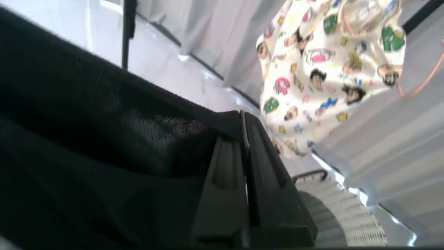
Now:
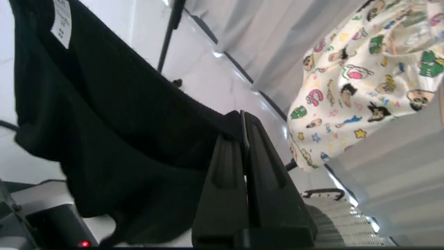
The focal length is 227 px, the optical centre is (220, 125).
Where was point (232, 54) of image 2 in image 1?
[197, 54]
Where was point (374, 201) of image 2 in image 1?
[358, 172]
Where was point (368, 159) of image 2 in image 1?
[345, 134]
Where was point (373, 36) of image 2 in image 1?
[325, 16]
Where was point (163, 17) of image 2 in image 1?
[120, 27]
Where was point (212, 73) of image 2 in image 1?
[181, 77]
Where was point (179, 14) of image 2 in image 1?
[132, 22]
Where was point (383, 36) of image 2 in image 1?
[336, 15]
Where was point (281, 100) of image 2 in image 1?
[254, 92]
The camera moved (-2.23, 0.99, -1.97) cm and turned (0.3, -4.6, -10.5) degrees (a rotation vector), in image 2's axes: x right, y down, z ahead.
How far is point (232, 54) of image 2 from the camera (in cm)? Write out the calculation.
In image 1: (197, 54)
Lens distortion: small
With the camera's turn undone = (197, 54) rotated by (-0.3, 4.6, 10.5) degrees = (228, 54)
Disparity in x = 228 - 232 = -4 px, too small to triangulate
Estimated depth ~ 164.2 cm
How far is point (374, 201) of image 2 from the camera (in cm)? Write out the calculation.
In image 1: (358, 172)
Lens distortion: small
With the camera's turn undone = (358, 172) rotated by (-0.3, 4.6, 10.5) degrees = (373, 203)
Disparity in y = 203 - 201 = 2 px, too small to triangulate
Estimated depth ~ 132.3 cm
